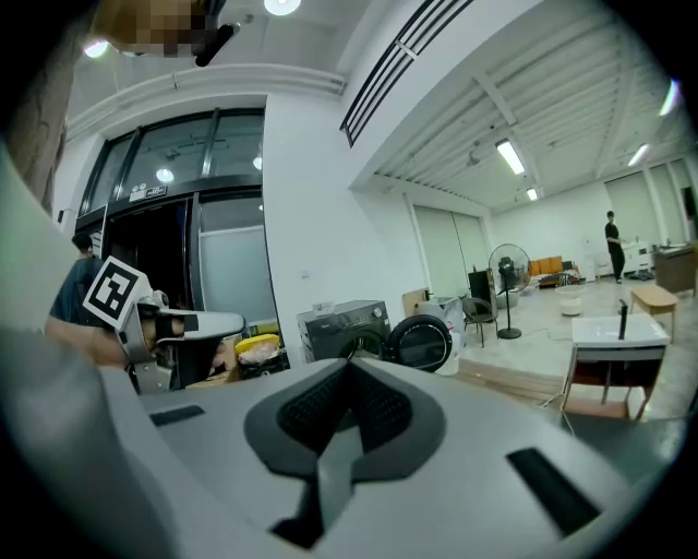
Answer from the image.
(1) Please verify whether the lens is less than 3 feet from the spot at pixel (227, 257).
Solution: nope
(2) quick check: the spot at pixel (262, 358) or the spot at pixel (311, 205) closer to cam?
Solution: the spot at pixel (262, 358)
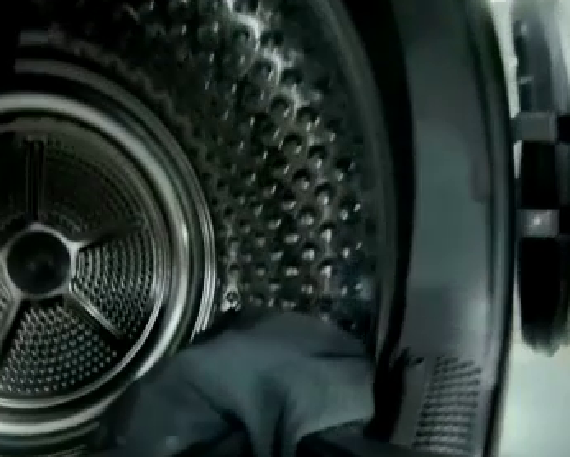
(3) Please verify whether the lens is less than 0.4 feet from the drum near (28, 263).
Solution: nope
